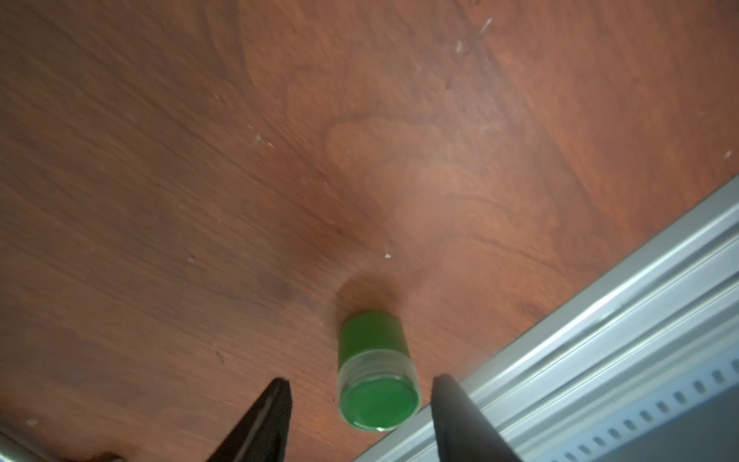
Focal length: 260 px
Input: Is the aluminium rail seen at x=600, y=319 still farther away than 3.3 inches along the line the tool tip is pointing?
[A] No
[B] Yes
Output: A
Input: Sideways adjustment for the aluminium rail seen at x=600, y=319?
[A] right: 5 inches
[B] left: 5 inches
Output: A
Input: How far away from the viewer does the green paint can seen at x=376, y=372 sit?
[A] 4 inches
[B] 2 inches
Output: A
